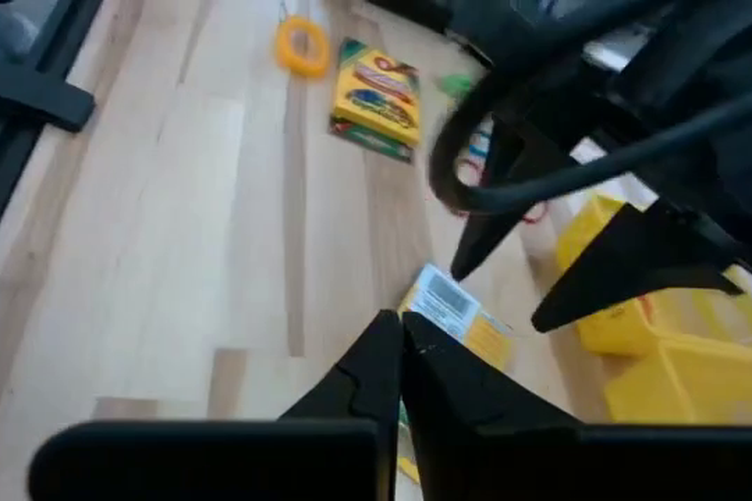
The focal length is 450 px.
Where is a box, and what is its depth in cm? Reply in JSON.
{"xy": [375, 117], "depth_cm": 33.7}
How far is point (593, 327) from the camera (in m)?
0.309
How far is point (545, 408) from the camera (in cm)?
6.2
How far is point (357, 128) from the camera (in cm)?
33.6
